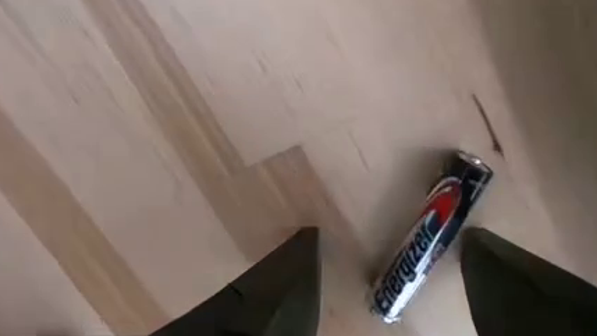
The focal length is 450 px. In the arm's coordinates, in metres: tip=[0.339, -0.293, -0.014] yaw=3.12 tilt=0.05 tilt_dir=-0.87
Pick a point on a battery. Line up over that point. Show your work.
Battery: at (466, 174)
Where the gripper would land: (399, 246)
Error right in the picture: about 0.011 m
Error up in the picture: about 0.023 m
Picture right, in the arm's axes = (cos(yaw), sin(yaw)) = (cos(3.12), sin(3.12)) = (-1.000, 0.022)
Picture up, in the arm's axes = (-sin(yaw), cos(yaw)) = (-0.022, -1.000)
Move = error right * picture right + error up * picture up = 0.011 * (-1.000, 0.022) + 0.023 * (-0.022, -1.000) = (-0.012, -0.023) m
New position = tip + move = (0.339, -0.293) + (-0.012, -0.023) = (0.327, -0.316) m
Length of the move = sqrt((-0.012)^2 + (-0.023)^2) = 0.026 m
Lined up already (within 0.02 m)? 0.026 >= 0.02, so no
